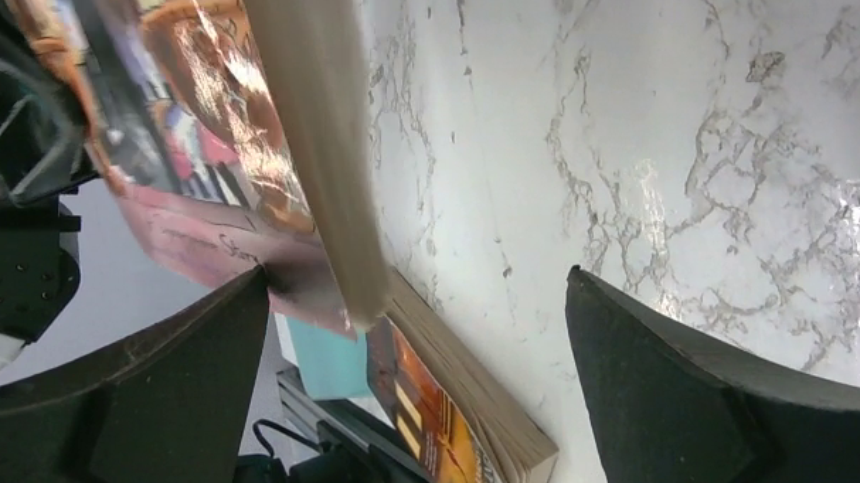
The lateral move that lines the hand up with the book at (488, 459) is 3.7 centimeters right.
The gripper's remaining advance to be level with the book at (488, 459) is 0.9 centimeters.
